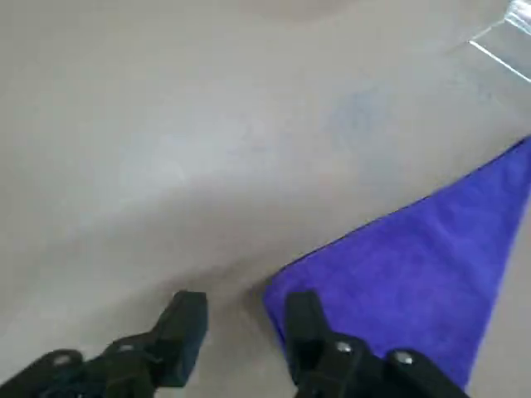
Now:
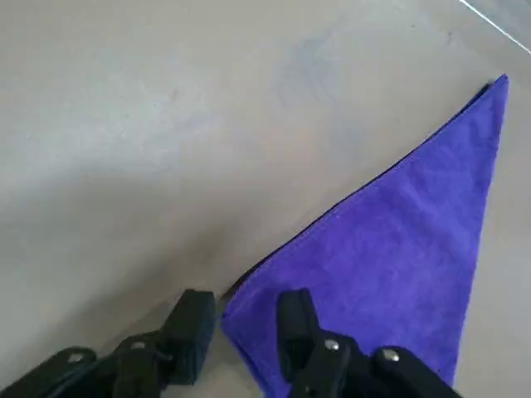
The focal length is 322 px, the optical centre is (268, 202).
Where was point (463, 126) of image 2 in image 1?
[494, 172]
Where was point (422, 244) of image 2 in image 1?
[442, 269]
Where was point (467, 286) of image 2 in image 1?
[485, 316]
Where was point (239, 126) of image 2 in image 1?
[296, 156]
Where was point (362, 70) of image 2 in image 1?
[401, 119]
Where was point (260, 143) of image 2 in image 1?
[311, 170]
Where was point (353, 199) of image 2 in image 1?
[381, 222]
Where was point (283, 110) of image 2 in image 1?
[331, 147]
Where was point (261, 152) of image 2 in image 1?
[310, 176]
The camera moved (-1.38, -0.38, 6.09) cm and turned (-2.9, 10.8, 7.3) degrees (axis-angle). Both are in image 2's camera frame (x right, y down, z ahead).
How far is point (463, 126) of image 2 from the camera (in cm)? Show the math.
Match in image 1: (494, 172)
Lens distortion: small
With the camera's turn undone = (494, 172) rotated by (2.9, -10.8, -7.3) degrees = (409, 137)
Disparity in x = 409 - 463 = -54 px
Pixels from centre = 409 - 268 = 141 px
Depth = (focal length * move right - pixels from centre * move ahead) / disparity = (322 * (-1.38) - 141 * 6.09) / (-54) = (-444.36 - 858.69) / (-54) = -1303.05 / (-54) = 24.1 cm
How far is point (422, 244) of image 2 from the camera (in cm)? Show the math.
Match in image 1: (442, 269)
Lens distortion: small
With the camera's turn undone = (442, 269) rotated by (2.9, -10.8, -7.3) degrees = (375, 231)
Disparity in x = 375 - 422 = -47 px
Pixels from centre = 375 - 268 = 107 px
Depth = (focal length * move right - pixels from centre * move ahead) / disparity = (322 * (-1.38) - 107 * 6.09) / (-47) = (-444.36 - 651.63) / (-47) = -1095.99 / (-47) = 23.3 cm
